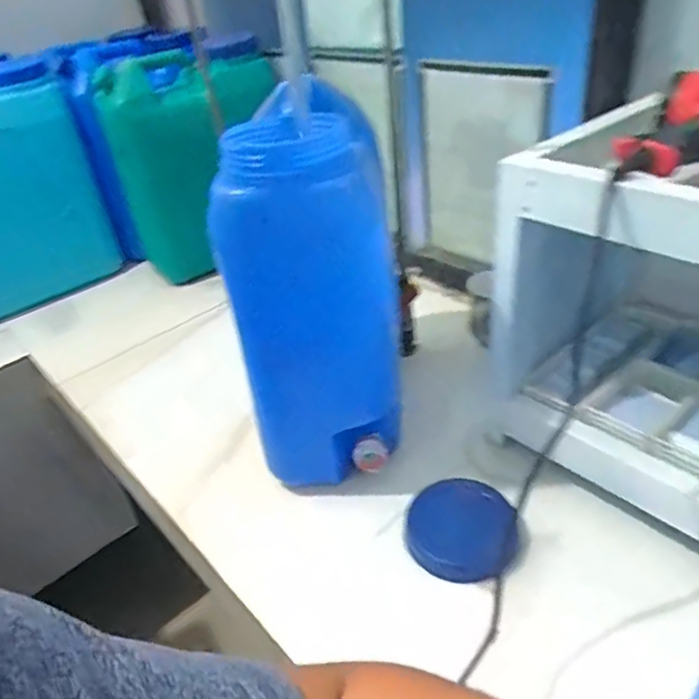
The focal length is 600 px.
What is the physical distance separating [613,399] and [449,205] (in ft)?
1.437

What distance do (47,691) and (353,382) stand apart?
48.5 centimetres

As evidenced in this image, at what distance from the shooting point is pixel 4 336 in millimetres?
1062

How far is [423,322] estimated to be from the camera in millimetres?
979

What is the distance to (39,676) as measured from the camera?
0.615 feet

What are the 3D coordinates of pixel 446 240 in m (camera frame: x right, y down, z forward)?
(0.163, -0.183, 1.004)

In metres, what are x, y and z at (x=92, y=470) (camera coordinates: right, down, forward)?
(-0.466, 0.220, 1.081)

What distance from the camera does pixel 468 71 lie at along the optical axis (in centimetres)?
82.4

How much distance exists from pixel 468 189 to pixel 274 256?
0.491 meters

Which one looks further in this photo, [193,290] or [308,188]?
[193,290]

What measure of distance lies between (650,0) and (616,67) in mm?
71

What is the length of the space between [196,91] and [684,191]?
0.924 metres

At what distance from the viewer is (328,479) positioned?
0.717 metres

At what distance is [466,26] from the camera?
4.635 feet

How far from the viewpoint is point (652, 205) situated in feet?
1.513

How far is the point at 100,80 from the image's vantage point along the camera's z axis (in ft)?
3.368

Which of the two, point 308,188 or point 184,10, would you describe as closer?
point 308,188

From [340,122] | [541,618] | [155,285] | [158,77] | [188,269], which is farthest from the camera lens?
[188,269]

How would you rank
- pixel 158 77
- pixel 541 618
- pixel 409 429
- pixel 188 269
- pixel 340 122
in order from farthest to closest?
pixel 188 269
pixel 158 77
pixel 409 429
pixel 541 618
pixel 340 122

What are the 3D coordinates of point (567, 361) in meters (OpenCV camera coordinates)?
(0.268, 0.015, 0.732)

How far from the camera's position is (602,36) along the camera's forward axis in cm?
67.7

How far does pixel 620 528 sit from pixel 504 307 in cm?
26.0
